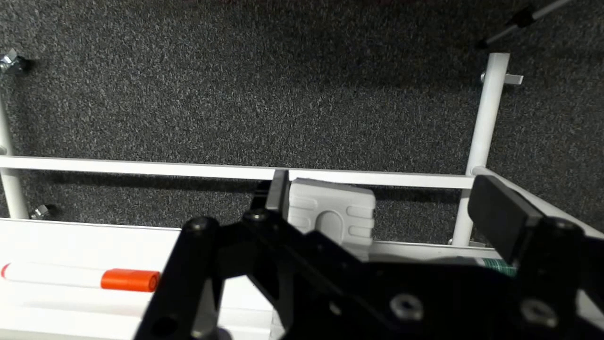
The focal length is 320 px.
Query: how far is it the spot at pixel <465, 24> to the white frame bar located at <141, 167>
Report lengths in cm.
Result: 85.9 cm.
Query: Is it the case that the white frame bar located at <141, 167> is closer to the camera than the spot at pixel <402, 133>?
Result: Yes.
Query: Find the distance between the spot at pixel <398, 157> and the camera. Report lengths in cm.
Result: 90.1 cm.
Query: What's the distance from my viewpoint to the spot at pixel <289, 18> in cm?
Result: 83.3 cm.
Query: Could you tell me how far apart the spot at pixel <398, 138> and the spot at pixel <43, 280> really are in cm?
Result: 80.6 cm.
Query: I need to know: is the spot at pixel <398, 138> nearer the camera than the spot at pixel <43, 280> is?
Result: No.
